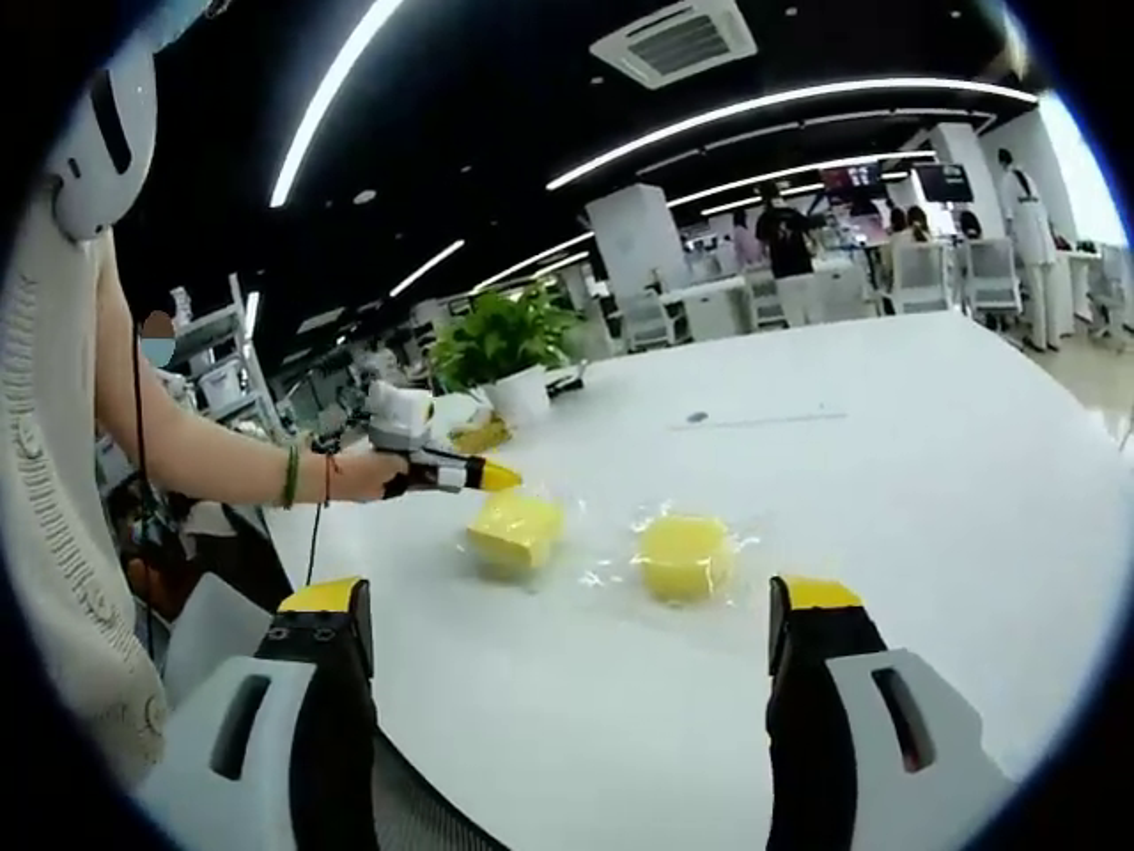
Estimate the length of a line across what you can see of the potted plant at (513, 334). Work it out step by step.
True size: about 27.8 cm
Edge pixels: (483, 389), (540, 287)
Size in the image = sqrt((540 - 483)^2 + (389 - 287)^2) = 117 px
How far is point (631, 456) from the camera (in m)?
0.552
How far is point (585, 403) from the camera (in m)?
0.914
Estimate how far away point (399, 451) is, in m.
0.389
